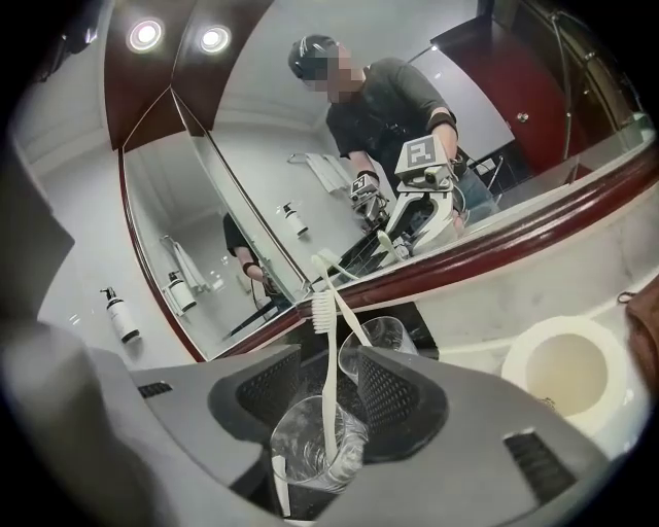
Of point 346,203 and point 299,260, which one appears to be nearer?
point 299,260

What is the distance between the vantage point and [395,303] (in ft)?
0.548

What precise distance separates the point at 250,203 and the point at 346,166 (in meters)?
1.108

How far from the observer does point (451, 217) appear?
0.189 m

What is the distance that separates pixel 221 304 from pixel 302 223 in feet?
4.014

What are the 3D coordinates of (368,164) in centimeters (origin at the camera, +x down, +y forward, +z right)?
(-44.1, 59.1, 15.9)

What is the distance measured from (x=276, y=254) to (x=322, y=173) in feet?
2.555

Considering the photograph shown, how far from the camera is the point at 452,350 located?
6.00 inches

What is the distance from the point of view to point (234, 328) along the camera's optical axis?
4.315 feet

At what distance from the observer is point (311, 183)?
3.313ft

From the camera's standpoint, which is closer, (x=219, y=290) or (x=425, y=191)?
(x=425, y=191)

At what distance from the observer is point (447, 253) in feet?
0.393

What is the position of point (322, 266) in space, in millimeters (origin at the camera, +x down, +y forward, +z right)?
(0, 197, -11)

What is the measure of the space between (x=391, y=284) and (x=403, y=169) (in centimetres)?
21.9

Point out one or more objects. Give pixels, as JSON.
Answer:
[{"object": "toothbrush", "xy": [331, 371]}, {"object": "cup", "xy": [290, 445]}]

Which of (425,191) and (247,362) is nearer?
(247,362)

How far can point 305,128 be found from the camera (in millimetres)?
1293

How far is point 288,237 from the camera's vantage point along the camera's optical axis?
28.67 inches
